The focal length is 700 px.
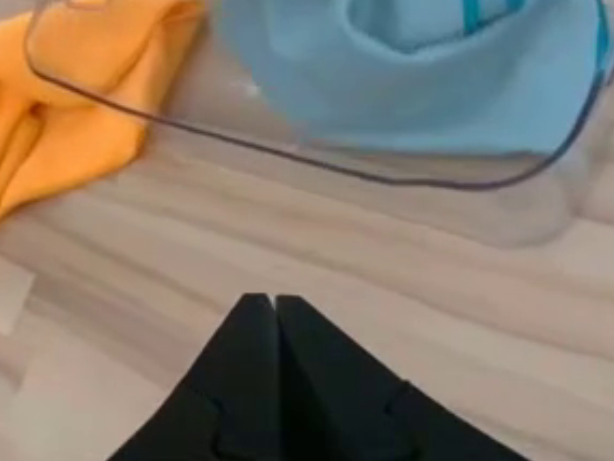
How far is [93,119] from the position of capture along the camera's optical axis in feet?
1.413

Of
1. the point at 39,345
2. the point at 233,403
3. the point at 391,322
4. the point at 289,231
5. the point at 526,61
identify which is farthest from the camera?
the point at 39,345

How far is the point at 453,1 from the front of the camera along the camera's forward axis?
0.975ft

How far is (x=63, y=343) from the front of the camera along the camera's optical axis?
1.304 feet

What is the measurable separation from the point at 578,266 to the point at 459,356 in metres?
0.061

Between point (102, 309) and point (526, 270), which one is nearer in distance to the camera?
point (526, 270)

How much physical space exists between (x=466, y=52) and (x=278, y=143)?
0.119 m

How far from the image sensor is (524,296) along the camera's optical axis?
30.8 centimetres

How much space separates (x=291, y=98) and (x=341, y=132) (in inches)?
1.16

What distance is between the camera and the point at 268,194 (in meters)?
0.372

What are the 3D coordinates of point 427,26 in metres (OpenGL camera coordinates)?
(0.051, 0.088, -0.305)

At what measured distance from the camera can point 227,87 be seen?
1.327 ft

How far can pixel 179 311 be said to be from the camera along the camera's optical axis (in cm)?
37.3

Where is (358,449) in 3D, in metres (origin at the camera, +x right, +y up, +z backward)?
(0.004, -0.020, -0.065)

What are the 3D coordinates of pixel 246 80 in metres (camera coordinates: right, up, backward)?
(-0.036, 0.087, -0.400)

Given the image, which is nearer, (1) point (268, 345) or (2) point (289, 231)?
(1) point (268, 345)

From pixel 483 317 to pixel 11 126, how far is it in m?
0.314

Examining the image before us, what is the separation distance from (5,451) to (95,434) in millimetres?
66

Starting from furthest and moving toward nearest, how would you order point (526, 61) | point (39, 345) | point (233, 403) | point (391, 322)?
point (39, 345) → point (391, 322) → point (526, 61) → point (233, 403)

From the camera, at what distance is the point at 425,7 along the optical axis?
0.303 metres

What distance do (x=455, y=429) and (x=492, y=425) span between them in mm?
245

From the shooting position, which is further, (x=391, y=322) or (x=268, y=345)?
(x=391, y=322)

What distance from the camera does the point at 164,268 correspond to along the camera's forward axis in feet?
1.263
